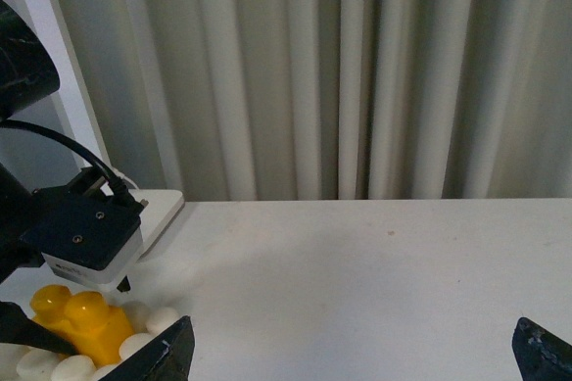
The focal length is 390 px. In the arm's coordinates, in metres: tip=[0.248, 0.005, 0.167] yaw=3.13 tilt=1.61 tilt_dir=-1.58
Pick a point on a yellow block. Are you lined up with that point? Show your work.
Yellow block: at (94, 325)
Where the gripper would land, going straight down: below the picture
Error right in the picture: about -0.156 m
Error up in the picture: about 0.121 m
Picture right, in the arm's axes = (cos(yaw), sin(yaw)) = (cos(3.13), sin(3.13)) = (-1.000, 0.012)
Picture up, in the arm's axes = (-sin(yaw), cos(yaw)) = (-0.012, -1.000)
Move = error right * picture right + error up * picture up = -0.156 * (-1.000, 0.012) + 0.121 * (-0.012, -1.000) = (0.155, -0.123) m
Goal = tip + move = (0.248, 0.005) + (0.155, -0.123) = (0.403, -0.118) m
Length of the move = sqrt(0.155^2 + (-0.123)^2) = 0.198 m
Lined up (within 0.02 m)? 0.198 >= 0.02, so no
